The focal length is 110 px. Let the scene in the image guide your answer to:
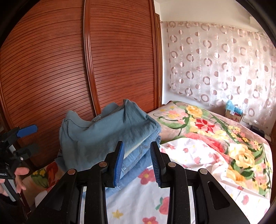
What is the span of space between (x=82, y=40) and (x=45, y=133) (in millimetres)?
686

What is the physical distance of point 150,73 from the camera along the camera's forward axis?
3.915 ft

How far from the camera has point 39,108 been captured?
525 millimetres

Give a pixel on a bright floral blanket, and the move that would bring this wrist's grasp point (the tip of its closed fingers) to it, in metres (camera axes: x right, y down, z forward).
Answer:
(215, 131), offset (0.698, 0.050, 0.685)

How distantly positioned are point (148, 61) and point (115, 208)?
1253mm

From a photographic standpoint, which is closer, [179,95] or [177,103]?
[177,103]

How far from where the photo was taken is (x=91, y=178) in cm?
6.5

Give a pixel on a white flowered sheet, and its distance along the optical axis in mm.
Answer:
[155,203], 218 mm

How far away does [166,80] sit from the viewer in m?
2.202

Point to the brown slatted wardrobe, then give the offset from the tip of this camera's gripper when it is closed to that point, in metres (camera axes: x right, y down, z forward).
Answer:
(69, 69), offset (-0.443, -0.381, 0.461)

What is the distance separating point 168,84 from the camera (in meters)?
2.222

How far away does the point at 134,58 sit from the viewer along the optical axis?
951 mm

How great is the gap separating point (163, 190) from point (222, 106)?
1.947 meters

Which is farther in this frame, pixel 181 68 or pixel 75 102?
pixel 181 68

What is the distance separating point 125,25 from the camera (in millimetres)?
717

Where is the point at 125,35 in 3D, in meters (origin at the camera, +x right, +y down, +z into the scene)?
(-0.097, -0.748, 0.773)

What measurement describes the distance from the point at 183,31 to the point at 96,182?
7.428ft

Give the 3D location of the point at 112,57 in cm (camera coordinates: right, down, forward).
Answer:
(-19.4, -51.3, 79.4)

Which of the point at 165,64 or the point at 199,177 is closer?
the point at 199,177

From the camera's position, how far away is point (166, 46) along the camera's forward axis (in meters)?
1.799
